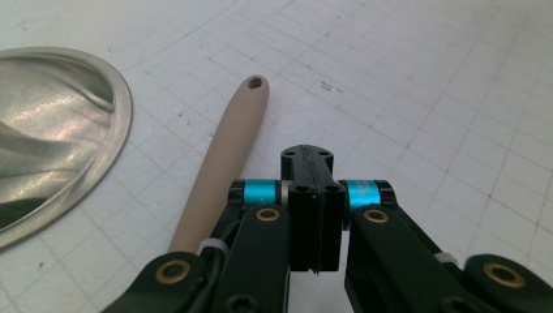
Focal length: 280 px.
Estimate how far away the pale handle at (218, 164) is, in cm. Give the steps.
Physical size ≈ 1.9 cm
Endpoints: (205, 159), (239, 174)
Size in pixels = √((239 − 205)² + (174 − 159)²) = 37 px
Depth = focal length × physical size ÷ size in pixels = 280 × 1.9 ÷ 37 = 14.4 cm
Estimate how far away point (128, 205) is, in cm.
13.9
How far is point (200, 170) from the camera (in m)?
0.142
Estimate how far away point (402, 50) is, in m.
0.213
